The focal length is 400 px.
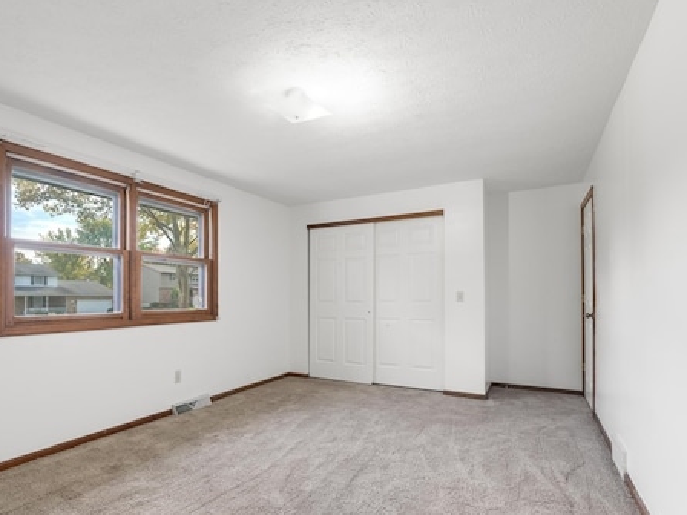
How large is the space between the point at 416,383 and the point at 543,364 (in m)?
1.50

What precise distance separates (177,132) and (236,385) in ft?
9.34

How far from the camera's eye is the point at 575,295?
476cm

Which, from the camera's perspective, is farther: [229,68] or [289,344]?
[289,344]

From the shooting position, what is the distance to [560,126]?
10.4 ft

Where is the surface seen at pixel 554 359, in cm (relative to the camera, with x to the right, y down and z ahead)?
(241, 121, 482)

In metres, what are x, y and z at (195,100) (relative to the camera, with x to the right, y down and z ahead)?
(-0.96, -1.00, 2.56)

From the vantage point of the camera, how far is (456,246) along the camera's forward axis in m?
4.62

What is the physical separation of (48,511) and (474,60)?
3282 millimetres

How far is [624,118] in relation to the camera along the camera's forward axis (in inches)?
101

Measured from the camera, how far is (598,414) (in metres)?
3.48

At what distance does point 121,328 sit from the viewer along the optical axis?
3210mm

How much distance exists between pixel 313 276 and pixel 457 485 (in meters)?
3.49

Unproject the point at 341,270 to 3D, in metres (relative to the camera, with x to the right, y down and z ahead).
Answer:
(-0.06, 0.19, 5.31)

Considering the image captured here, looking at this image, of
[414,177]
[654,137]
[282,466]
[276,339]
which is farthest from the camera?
[276,339]

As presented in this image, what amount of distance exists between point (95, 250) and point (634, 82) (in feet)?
12.1

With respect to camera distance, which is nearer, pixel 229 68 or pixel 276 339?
pixel 229 68

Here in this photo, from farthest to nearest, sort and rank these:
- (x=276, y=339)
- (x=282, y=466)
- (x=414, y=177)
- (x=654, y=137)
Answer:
1. (x=276, y=339)
2. (x=414, y=177)
3. (x=282, y=466)
4. (x=654, y=137)

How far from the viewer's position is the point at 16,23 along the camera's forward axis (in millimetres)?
1780

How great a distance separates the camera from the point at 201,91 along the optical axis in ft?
8.02

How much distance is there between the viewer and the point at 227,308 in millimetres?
4430

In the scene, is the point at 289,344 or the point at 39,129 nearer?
the point at 39,129

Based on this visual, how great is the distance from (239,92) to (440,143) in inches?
68.9
